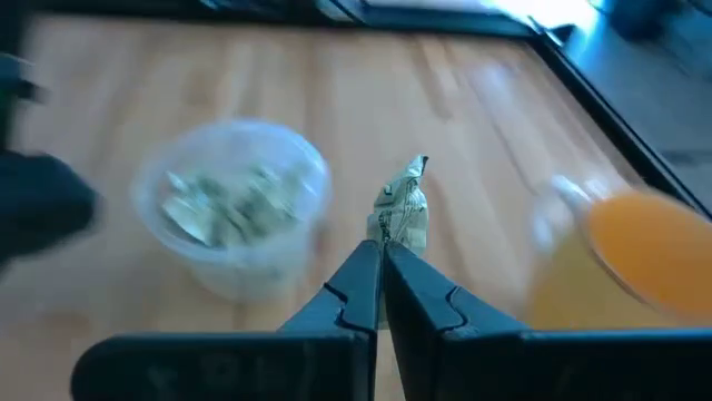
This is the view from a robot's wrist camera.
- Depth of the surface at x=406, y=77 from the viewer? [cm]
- 46.8 cm, roughly.
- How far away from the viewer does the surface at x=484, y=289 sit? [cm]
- It's about 27.7 cm away.
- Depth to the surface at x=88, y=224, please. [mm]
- Close to 174 mm.
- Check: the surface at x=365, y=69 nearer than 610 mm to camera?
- Yep.
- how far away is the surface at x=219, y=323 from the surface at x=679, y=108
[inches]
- approx 112.9 in
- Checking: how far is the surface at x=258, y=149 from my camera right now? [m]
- 0.234 m from the camera.
